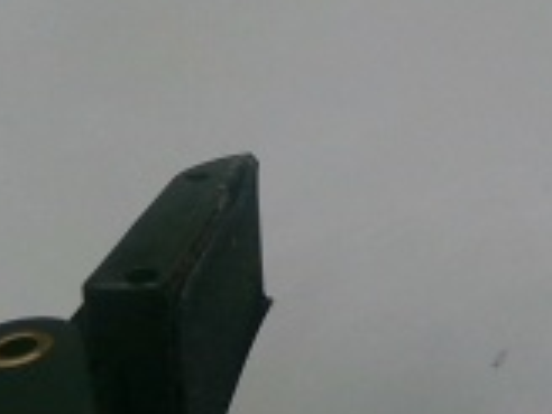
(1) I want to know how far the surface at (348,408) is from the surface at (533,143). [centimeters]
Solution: 9.5 cm
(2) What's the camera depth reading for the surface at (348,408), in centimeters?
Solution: 14.5 cm
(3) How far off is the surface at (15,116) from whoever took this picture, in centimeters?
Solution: 19.5 cm
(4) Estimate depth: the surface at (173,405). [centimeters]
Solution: 7.6 cm
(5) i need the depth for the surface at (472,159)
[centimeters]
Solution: 19.0 cm
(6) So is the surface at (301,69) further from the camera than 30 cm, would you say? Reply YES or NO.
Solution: NO
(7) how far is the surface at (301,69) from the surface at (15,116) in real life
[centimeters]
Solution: 7.6 cm
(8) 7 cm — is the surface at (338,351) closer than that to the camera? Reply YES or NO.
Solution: NO
